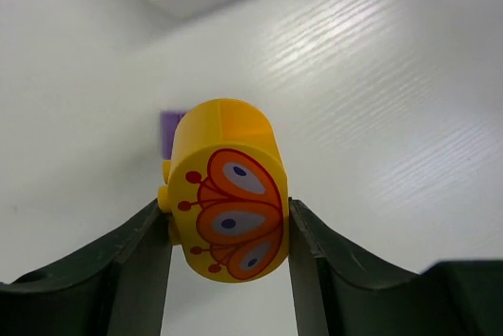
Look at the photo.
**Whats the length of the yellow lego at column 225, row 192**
~6.7 cm

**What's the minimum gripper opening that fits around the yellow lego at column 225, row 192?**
~4.3 cm

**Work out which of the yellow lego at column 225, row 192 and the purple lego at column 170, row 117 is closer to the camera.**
The yellow lego

